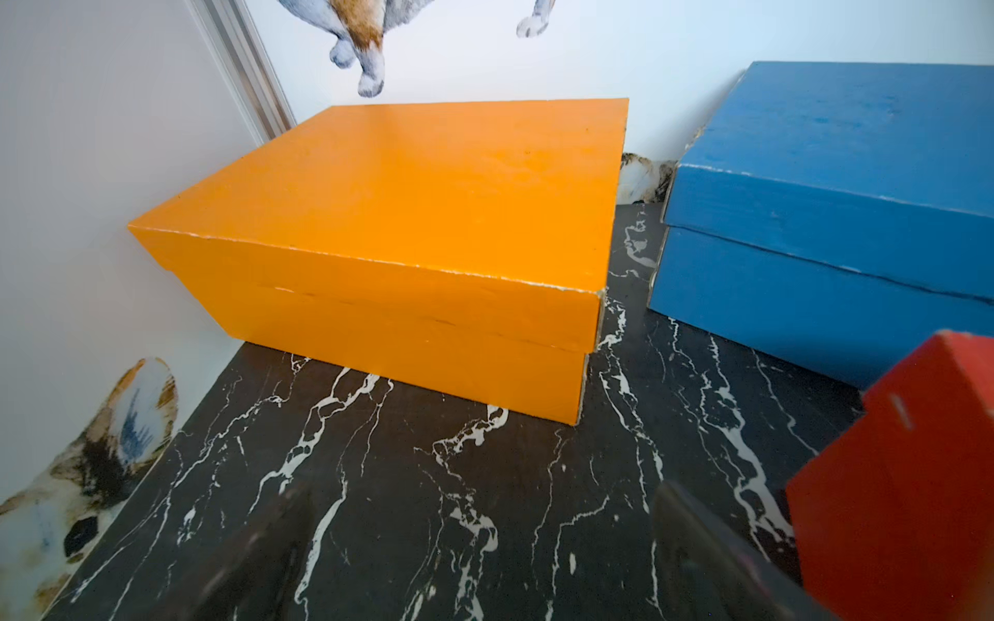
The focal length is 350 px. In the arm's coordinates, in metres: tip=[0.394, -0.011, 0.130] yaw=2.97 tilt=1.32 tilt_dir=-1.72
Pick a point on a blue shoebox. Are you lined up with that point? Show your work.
Blue shoebox: pixel (830, 212)
Spot straight below the gripper: (509, 600)
Gap right in the picture ~ 0.181 m
Gap up in the picture ~ 0.127 m
Picture right, in the arm's axes = (cos(yaw), sin(yaw)) = (cos(2.97), sin(2.97)) = (-0.985, 0.171)
Picture up, in the arm's axes = (-sin(yaw), cos(yaw)) = (-0.171, -0.985)
Move = gap right * picture right + gap up * picture up = 0.181 * (-0.985, 0.171) + 0.127 * (-0.171, -0.985) = (-0.200, -0.094) m
Goal = tip + move = (0.394, -0.011) + (-0.200, -0.094) = (0.194, -0.105) m
Distance to move = sqrt((-0.200)**2 + (-0.094)**2) = 0.221 m
Lined up (within 0.02 m)? 0.221 >= 0.02, so no
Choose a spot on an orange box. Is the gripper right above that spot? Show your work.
Orange box: pixel (398, 247)
Spot straight below the gripper: (509, 600)
Gap right in the picture ~ -0.048 m
Gap up in the picture ~ 0.124 m
Picture right, in the arm's axes = (cos(yaw), sin(yaw)) = (cos(2.97), sin(2.97)) = (-0.985, 0.171)
Picture up, in the arm's axes = (-sin(yaw), cos(yaw)) = (-0.171, -0.985)
Move = gap right * picture right + gap up * picture up = -0.048 * (-0.985, 0.171) + 0.124 * (-0.171, -0.985) = (0.026, -0.130) m
Goal = tip + move = (0.394, -0.011) + (0.026, -0.130) = (0.420, -0.141) m
Distance to move = sqrt(0.026**2 + (-0.130)**2) = 0.133 m
Lined up (within 0.02 m)? 0.133 >= 0.02, so no
